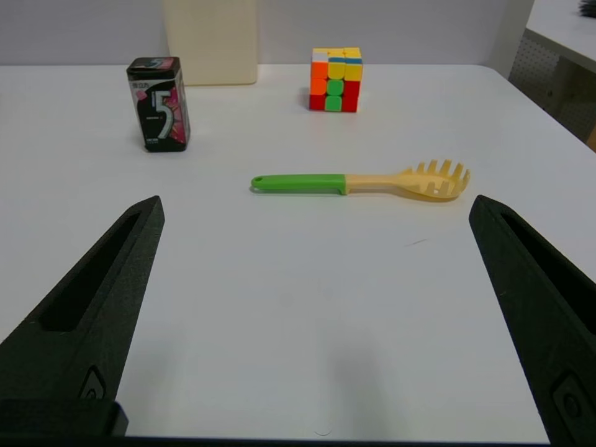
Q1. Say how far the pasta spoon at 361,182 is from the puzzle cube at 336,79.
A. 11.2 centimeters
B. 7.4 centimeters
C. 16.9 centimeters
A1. C

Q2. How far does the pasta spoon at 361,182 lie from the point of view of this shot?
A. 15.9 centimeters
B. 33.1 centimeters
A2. B

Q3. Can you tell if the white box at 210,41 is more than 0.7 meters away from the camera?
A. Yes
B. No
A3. B

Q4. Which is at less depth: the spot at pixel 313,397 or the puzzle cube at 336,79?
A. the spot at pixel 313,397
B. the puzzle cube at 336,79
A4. A

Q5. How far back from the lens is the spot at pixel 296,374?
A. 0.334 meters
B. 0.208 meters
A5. B

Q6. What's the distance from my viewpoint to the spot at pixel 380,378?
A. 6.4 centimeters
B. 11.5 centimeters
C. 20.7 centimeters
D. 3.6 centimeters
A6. C

